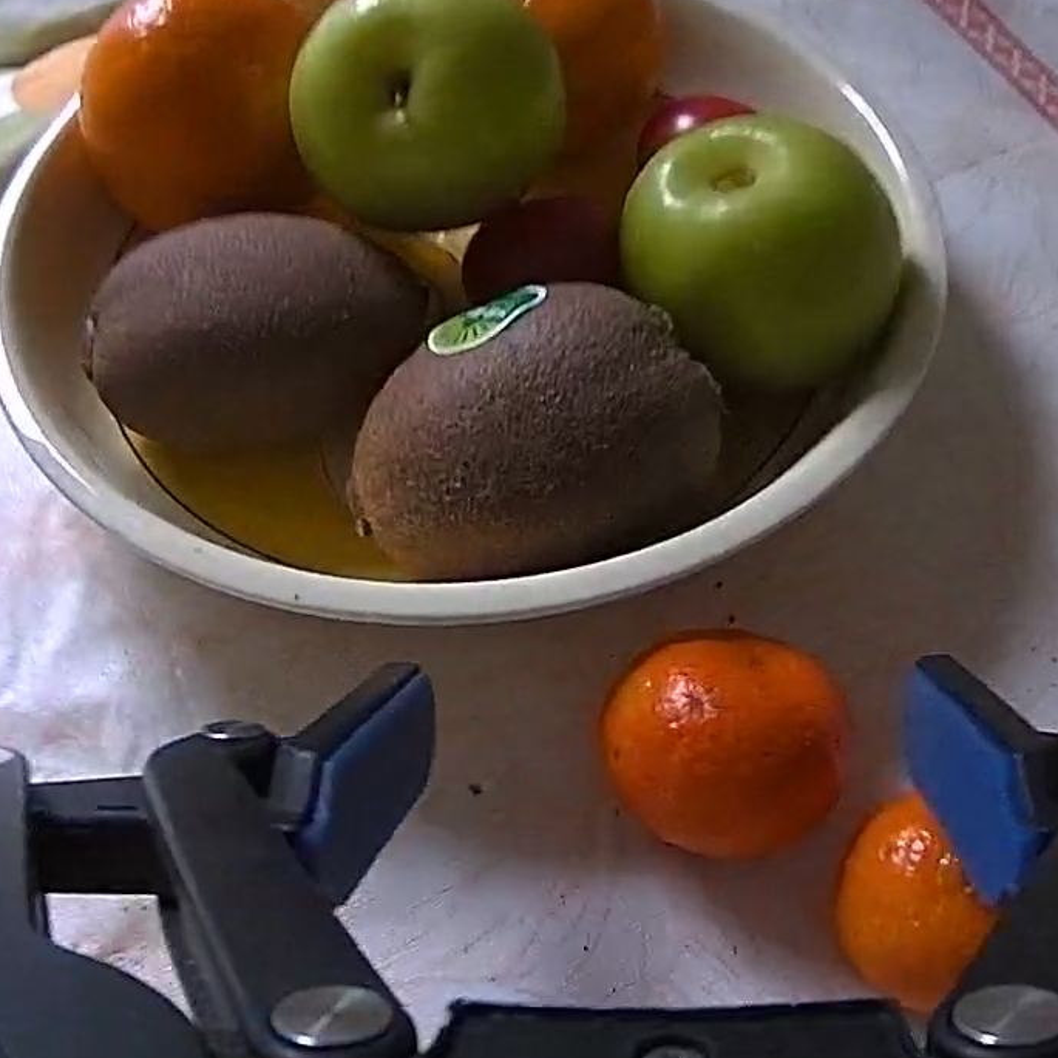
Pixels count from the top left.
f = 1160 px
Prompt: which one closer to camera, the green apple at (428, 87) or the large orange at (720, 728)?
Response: The large orange is in front.

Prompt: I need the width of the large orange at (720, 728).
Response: Around 3.7 centimeters across.

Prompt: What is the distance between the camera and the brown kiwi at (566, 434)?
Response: Looks like 18.4 centimeters.

